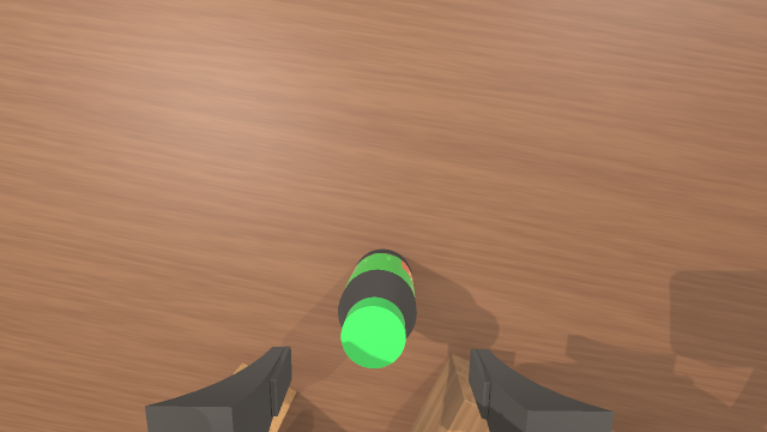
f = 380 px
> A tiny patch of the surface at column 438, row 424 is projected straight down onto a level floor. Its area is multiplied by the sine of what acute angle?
about 0 degrees
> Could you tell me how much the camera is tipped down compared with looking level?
about 84 degrees
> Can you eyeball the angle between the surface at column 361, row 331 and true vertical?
about 90 degrees
